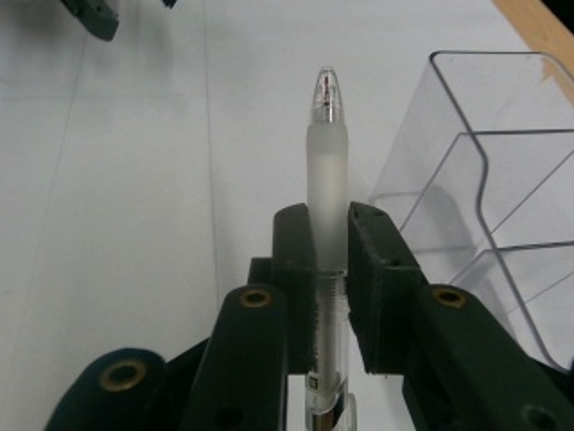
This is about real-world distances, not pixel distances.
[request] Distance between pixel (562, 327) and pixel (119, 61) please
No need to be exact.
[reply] 0.33 m
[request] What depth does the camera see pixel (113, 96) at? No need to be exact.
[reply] 0.28 m
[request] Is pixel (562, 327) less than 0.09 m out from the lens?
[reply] no
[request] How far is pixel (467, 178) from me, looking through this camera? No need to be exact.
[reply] 0.13 m
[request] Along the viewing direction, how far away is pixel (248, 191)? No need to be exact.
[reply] 0.24 m
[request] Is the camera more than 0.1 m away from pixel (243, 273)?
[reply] yes
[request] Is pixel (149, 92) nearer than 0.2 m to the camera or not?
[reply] no
